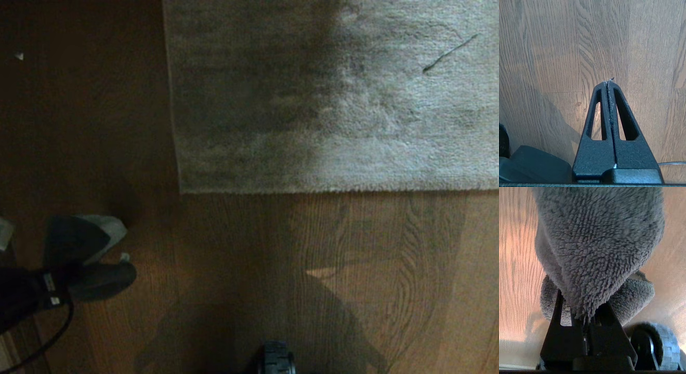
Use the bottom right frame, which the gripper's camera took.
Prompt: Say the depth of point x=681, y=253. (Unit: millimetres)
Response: 348 millimetres.

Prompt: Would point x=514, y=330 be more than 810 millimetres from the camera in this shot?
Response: Nope.

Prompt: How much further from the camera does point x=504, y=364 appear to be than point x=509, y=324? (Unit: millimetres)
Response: 260 millimetres.

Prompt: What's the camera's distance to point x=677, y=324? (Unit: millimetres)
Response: 593 millimetres.

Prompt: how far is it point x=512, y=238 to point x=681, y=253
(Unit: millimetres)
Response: 314 millimetres.

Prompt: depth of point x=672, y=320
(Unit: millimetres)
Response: 570 millimetres.

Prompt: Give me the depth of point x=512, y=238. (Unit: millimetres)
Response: 285 millimetres.

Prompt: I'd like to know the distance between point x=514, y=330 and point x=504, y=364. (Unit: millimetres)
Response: 373 millimetres.

